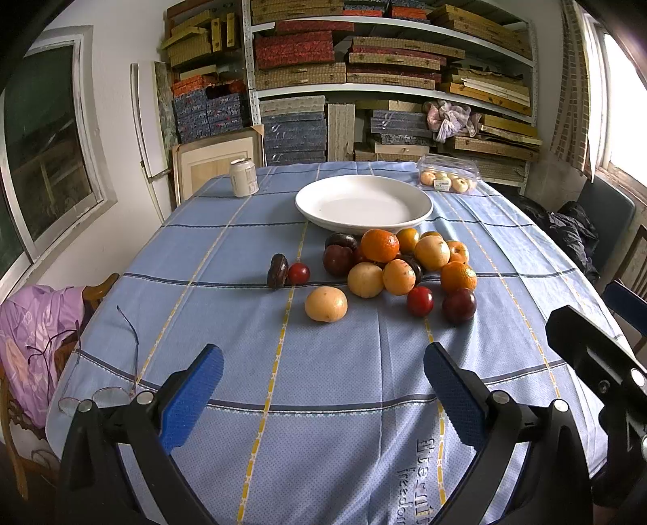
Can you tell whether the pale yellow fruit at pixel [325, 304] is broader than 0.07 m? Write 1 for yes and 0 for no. 0
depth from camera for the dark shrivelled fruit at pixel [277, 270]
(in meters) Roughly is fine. 0.29 m.
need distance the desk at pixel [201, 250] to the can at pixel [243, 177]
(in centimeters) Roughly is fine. 24 cm.
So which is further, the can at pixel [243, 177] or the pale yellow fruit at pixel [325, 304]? The can.
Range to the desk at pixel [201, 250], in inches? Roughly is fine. 15 in.
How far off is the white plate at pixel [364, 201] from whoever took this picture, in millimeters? 484 mm.
